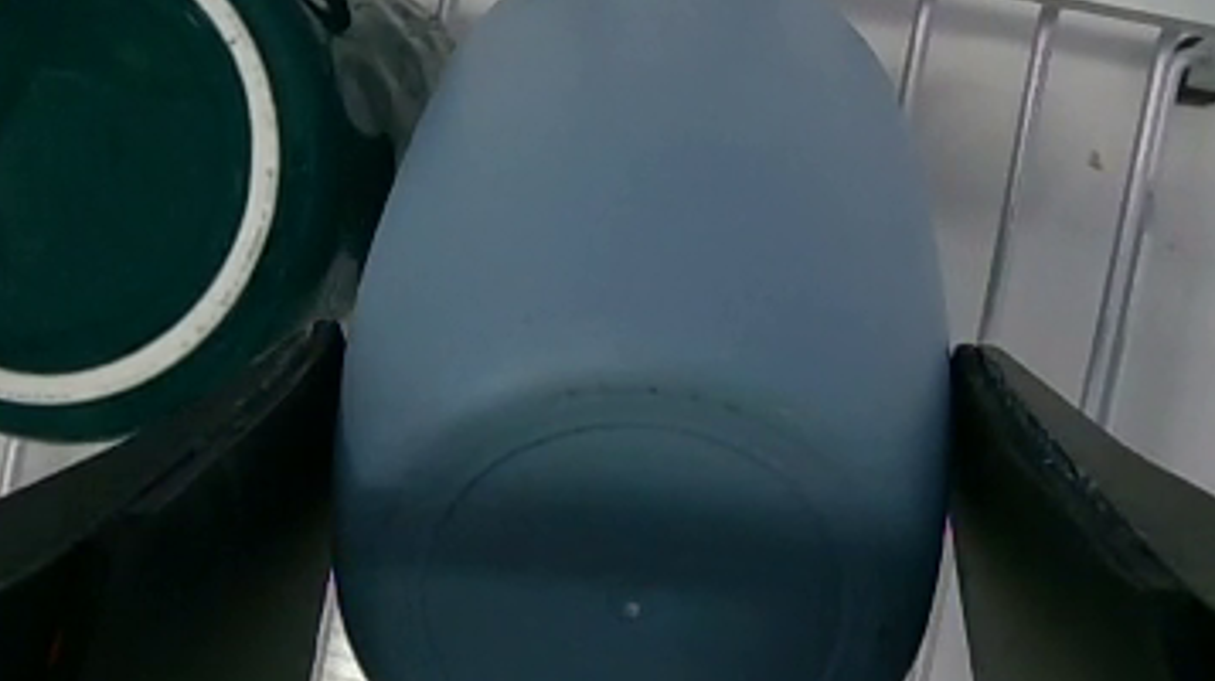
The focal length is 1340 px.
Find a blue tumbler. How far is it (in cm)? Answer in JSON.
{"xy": [638, 488], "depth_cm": 11.2}
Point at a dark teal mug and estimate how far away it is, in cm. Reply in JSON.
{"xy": [110, 124], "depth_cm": 18.5}
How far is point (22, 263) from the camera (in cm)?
18.7
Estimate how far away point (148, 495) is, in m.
0.097
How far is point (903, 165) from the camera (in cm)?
15.1
